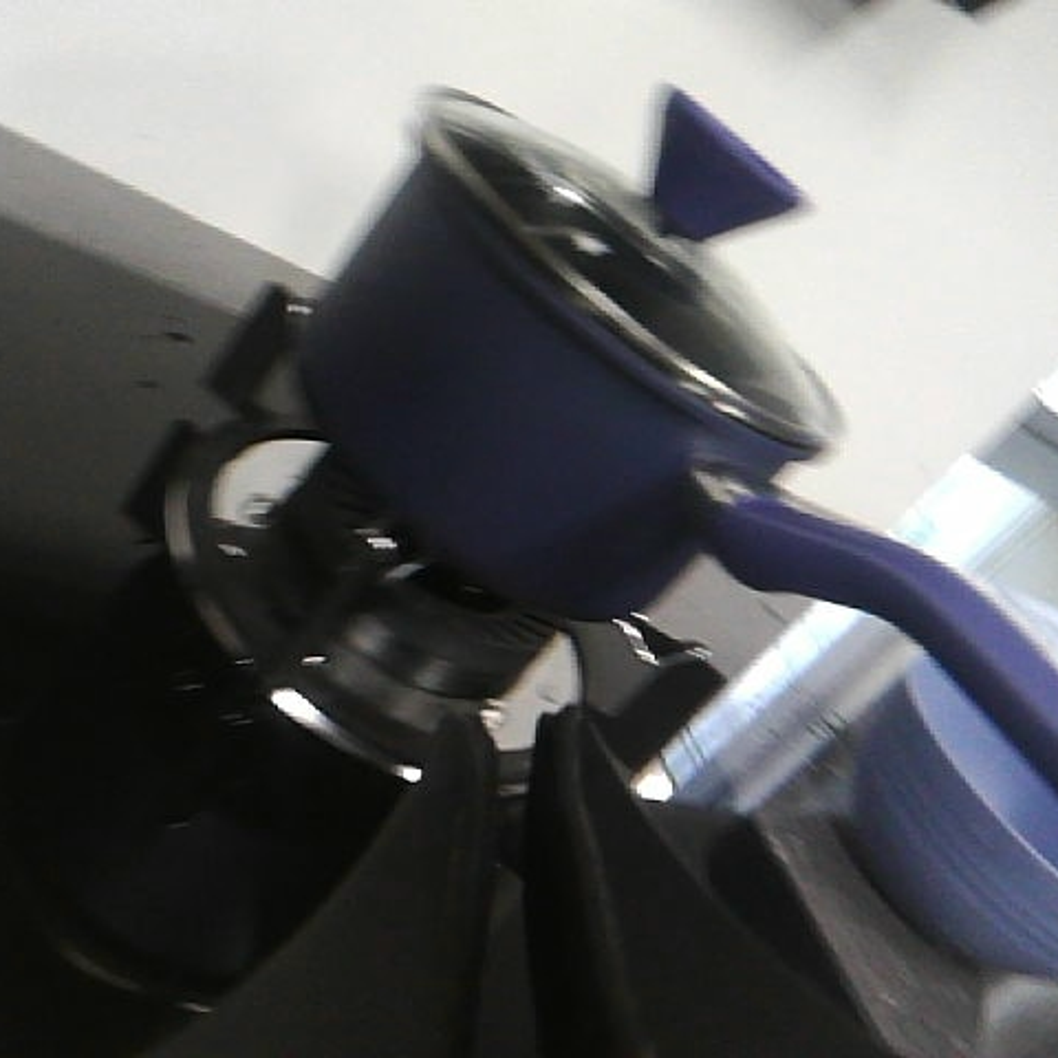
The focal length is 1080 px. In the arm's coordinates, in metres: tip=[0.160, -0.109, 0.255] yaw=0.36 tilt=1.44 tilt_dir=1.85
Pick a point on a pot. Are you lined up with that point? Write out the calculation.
Pot: at (519, 430)
Going straight down, the gripper lands: below the picture
Offset right in the picture ≈ 0.026 m
Offset up in the picture ≈ 0.173 m
Picture right, in the arm's axes = (cos(yaw), sin(yaw)) = (cos(0.36), sin(0.36)) = (0.936, 0.352)
Picture up, in the arm's axes = (-sin(yaw), cos(yaw)) = (-0.352, 0.936)
Move = offset right · picture right + offset up · picture up = 0.026 · (0.936, 0.352) + 0.173 · (-0.352, 0.936) = (-0.037, 0.171) m
New position = tip + move = (0.160, -0.109) + (-0.037, 0.171) = (0.123, 0.062) m
Length of the move = √((-0.037)² + 0.171²) = 0.175 m
Lined up (within 0.02 m)? 0.175 ≥ 0.02, so no
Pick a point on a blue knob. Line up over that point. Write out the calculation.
Blue knob: at (715, 175)
Going straight down, the gripper lands: below the picture
Offset right in the picture ≈ 0.046 m
Offset up in the picture ≈ 0.240 m
Picture right, in the arm's axes = (cos(yaw), sin(yaw)) = (cos(0.36), sin(0.36)) = (0.936, 0.352)
Picture up, in the arm's axes = (-sin(yaw), cos(yaw)) = (-0.352, 0.936)
Move = offset right · picture right + offset up · picture up = 0.046 · (0.936, 0.352) + 0.240 · (-0.352, 0.936) = (-0.041, 0.241) m
New position = tip + move = (0.160, -0.109) + (-0.041, 0.241) = (0.119, 0.132) m
Length of the move = √((-0.041)² + 0.241²) = 0.244 m
Lined up already (within 0.02 m)? 0.244 ≥ 0.02, so no
